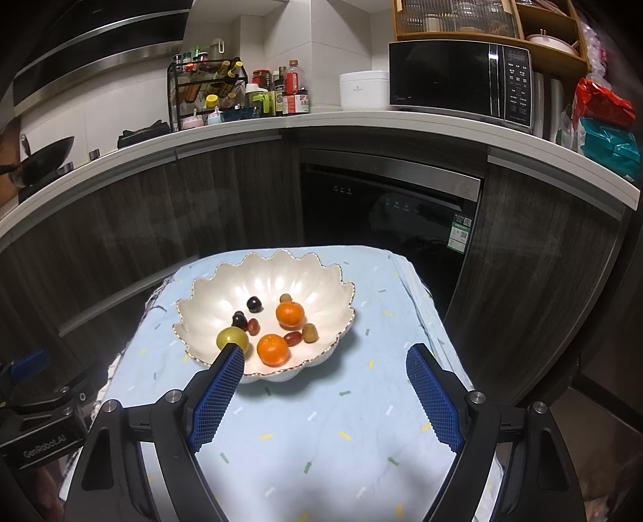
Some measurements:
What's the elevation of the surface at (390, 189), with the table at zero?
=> 5 inches
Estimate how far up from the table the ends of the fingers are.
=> 7 inches
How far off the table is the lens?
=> 12 inches
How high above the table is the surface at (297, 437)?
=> 0 inches
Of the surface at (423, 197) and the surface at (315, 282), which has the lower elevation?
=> the surface at (315, 282)
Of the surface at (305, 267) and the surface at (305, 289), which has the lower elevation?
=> the surface at (305, 289)
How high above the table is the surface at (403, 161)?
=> 8 inches
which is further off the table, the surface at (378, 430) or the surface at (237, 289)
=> the surface at (237, 289)
